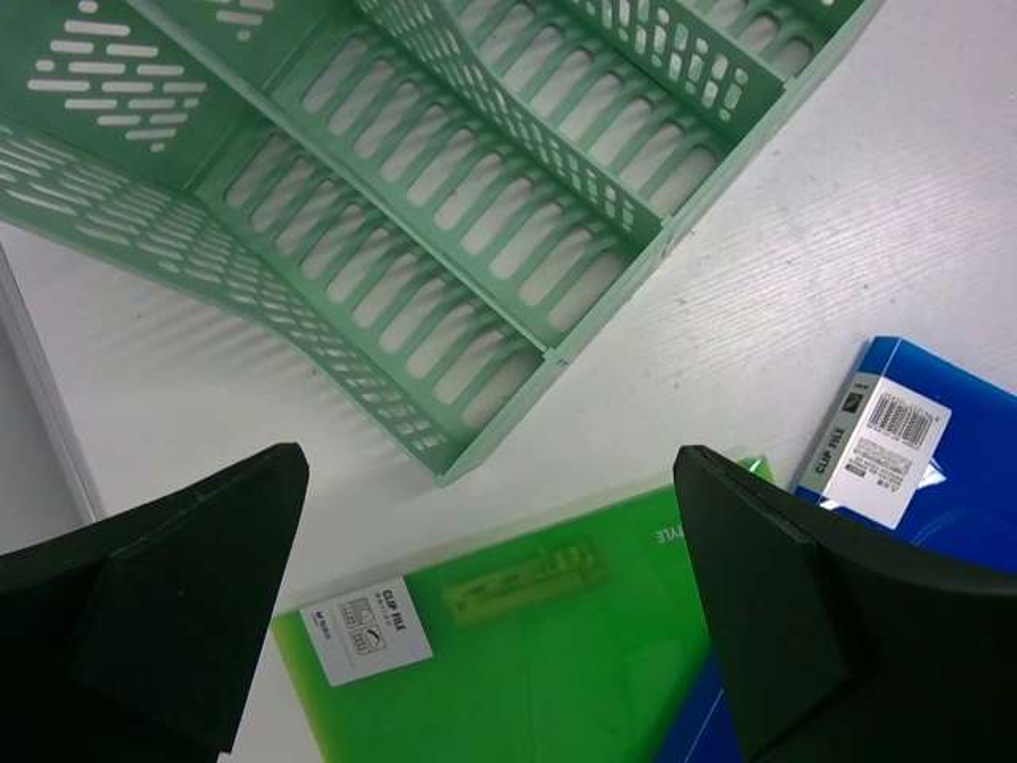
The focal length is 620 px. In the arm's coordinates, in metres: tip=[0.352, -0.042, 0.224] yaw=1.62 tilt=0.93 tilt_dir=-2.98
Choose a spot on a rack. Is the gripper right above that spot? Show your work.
Rack: at (463, 209)
Where the gripper would land: (559, 430)
Gap right in the picture ≈ -0.058 m
Gap up in the picture ≈ 0.133 m
Picture right, in the arm's axes = (cos(yaw), sin(yaw)) = (cos(1.62), sin(1.62)) = (-0.049, 0.999)
Picture up, in the arm's axes = (-sin(yaw), cos(yaw)) = (-0.999, -0.049)
Move = gap right × picture right + gap up × picture up = -0.058 × (-0.049, 0.999) + 0.133 × (-0.999, -0.049) = (-0.130, -0.064) m
Target = tip + move = (0.352, -0.042) + (-0.130, -0.064) = (0.222, -0.106) m
Distance to move = √((-0.130)² + (-0.064)²) = 0.145 m
Lined up (within 0.02 m)? 0.145 ≥ 0.02, so no
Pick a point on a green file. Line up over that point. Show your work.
Green file: at (541, 652)
Where the gripper would land: (559, 430)
Gap right in the picture ≈ -0.010 m
Gap up in the picture ≈ -0.131 m
Picture right, in the arm's axes = (cos(yaw), sin(yaw)) = (cos(1.62), sin(1.62)) = (-0.049, 0.999)
Picture up, in the arm's axes = (-sin(yaw), cos(yaw)) = (-0.999, -0.049)
Move = gap right × picture right + gap up × picture up = -0.010 × (-0.049, 0.999) + (-0.131) × (-0.999, -0.049) = (0.131, -0.004) m
Target = tip + move = (0.352, -0.042) + (0.131, -0.004) = (0.483, -0.046) m
Distance to move = √(0.131² + (-0.004)²) = 0.131 m
Lined up already (within 0.02 m)? 0.131 ≥ 0.02, so no
